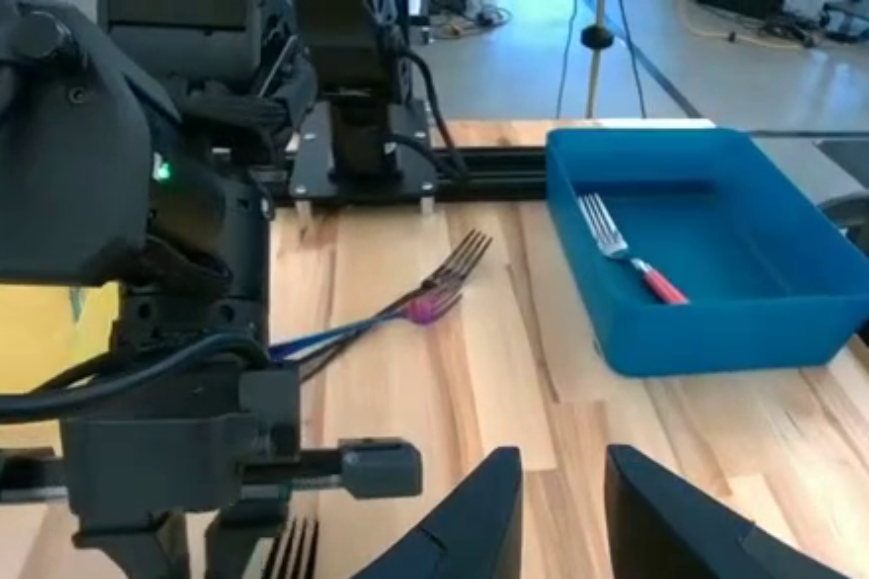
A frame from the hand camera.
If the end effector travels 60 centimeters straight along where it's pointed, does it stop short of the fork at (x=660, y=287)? No.
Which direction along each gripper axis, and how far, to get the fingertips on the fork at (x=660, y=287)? 10.3 centimeters to the right; 6.3 centimeters down; 37.9 centimeters forward.
